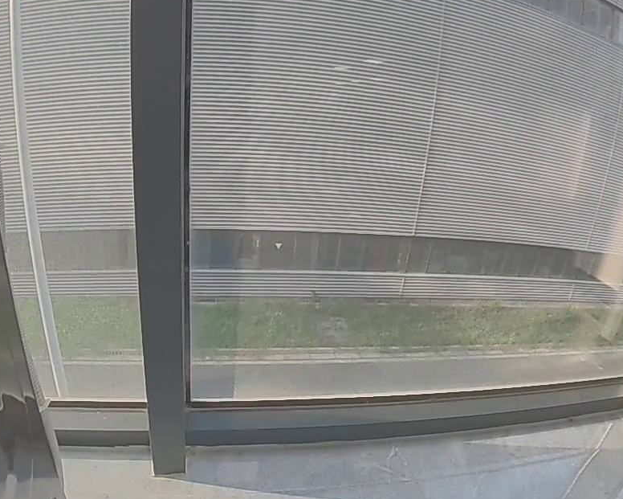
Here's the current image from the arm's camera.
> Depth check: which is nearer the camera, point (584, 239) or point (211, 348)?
Point (211, 348).
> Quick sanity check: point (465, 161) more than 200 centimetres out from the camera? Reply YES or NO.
NO.
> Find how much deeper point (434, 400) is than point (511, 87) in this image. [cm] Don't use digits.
Eighteen centimetres.
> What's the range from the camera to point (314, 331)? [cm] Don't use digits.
Eighty-six centimetres.
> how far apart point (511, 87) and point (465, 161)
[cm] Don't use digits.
Eighteen centimetres.
